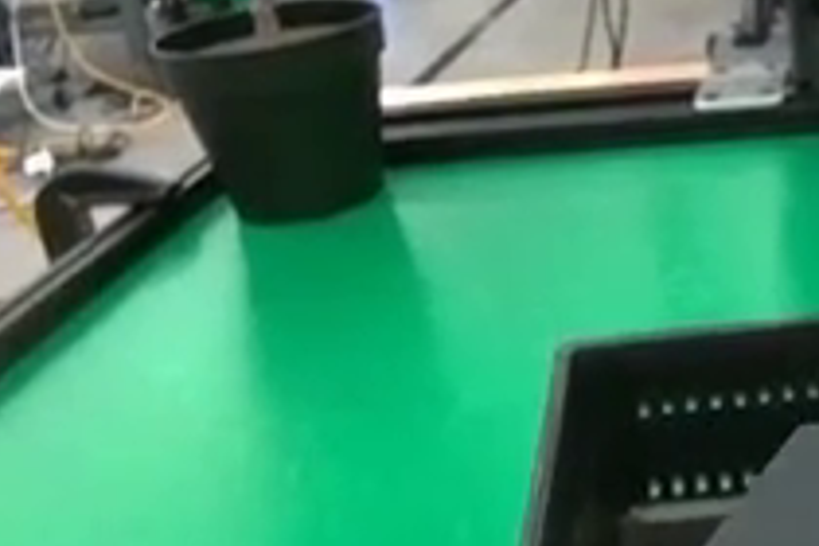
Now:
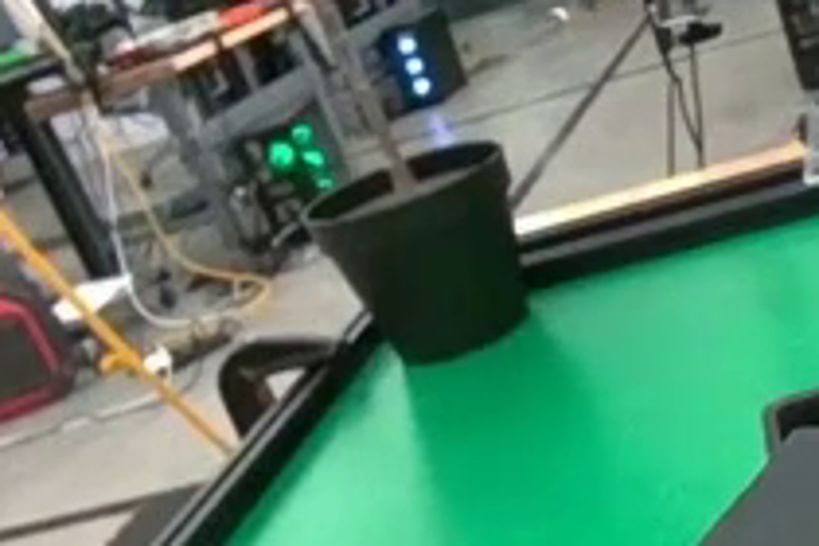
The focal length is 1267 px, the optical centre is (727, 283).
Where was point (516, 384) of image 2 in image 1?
[355, 261]
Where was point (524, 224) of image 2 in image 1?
[395, 95]
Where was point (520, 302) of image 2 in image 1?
[375, 176]
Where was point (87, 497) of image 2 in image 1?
out of view
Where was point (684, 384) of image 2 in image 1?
[521, 296]
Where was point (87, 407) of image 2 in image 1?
out of view
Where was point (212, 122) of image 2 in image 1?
out of view
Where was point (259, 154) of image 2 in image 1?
out of view
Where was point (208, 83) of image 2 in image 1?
out of view
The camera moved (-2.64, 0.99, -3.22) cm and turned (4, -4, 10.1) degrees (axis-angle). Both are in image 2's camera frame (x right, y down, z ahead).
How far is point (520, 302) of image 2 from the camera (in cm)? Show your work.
Match in image 1: (375, 176)
Lens distortion: small
Corrected for the turn = (375, 176) rotated by (-4, 4, -10.1) degrees = (463, 320)
Parallax in x = 463 - 520 = -57 px
Pixels from centre = 463 - 727 = -264 px
Depth = (focal length * move right - pixels from centre * move ahead) / parallax = (1267 * (-2.64) - (-264) * (-3.22)) / (-57) = (-3344.88 - 850.08) / (-57) = -4194.96 / (-57) = 73.6 cm
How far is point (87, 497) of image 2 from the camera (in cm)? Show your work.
Match in image 1: out of view, so can't triangulate
Depth ≈ 305.9 cm
